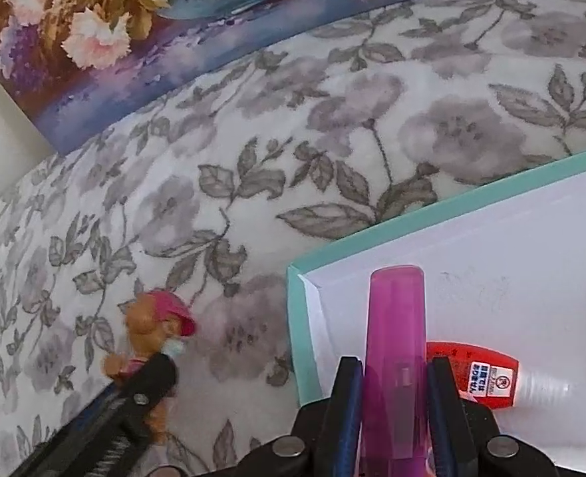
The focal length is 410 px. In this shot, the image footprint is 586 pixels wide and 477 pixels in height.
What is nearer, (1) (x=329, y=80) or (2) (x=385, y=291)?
(2) (x=385, y=291)

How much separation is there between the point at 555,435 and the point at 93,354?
30.0 cm

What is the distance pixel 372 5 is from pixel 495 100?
0.166 m

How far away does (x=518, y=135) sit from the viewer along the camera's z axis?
0.204m

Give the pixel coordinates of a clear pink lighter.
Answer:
[396, 365]

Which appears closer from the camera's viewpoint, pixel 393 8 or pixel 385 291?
pixel 385 291

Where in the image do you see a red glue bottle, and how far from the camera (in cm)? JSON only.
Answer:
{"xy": [479, 378], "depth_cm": 14.0}

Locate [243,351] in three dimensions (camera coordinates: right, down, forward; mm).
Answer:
(-29, 61, 220)

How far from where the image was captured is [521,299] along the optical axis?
16.3 cm

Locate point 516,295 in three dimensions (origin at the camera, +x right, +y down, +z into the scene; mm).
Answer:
(101, 26, 165)

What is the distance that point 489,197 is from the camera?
0.171 m

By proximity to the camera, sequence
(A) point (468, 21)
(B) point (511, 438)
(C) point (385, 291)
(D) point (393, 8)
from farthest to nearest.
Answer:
(D) point (393, 8) > (A) point (468, 21) > (C) point (385, 291) > (B) point (511, 438)

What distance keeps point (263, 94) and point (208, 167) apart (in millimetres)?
74

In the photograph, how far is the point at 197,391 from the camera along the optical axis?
0.729 ft

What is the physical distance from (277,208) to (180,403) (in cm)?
13.2

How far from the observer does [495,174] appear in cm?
20.0

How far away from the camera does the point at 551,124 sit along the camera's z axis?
198 mm

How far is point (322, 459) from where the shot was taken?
0.248ft

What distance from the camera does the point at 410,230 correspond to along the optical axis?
184 millimetres
